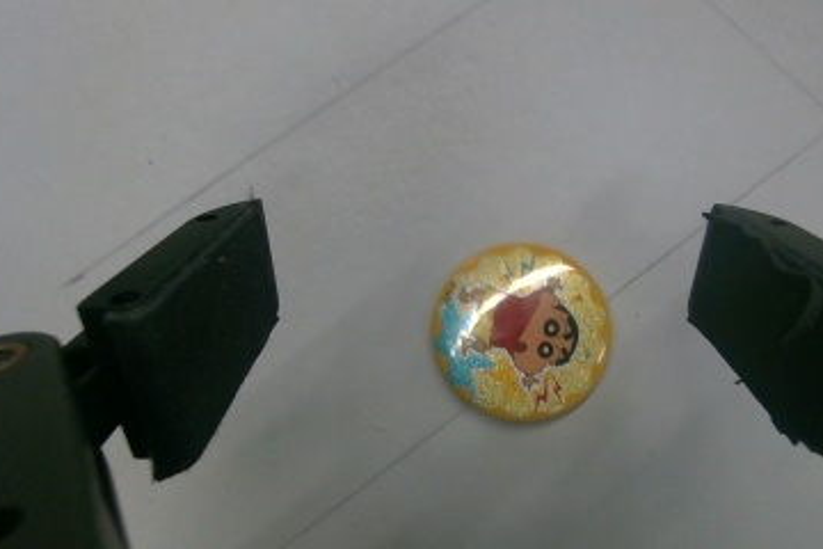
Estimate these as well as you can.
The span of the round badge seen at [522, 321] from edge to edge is 0.04 meters.
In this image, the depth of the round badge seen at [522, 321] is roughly 0.12 meters.
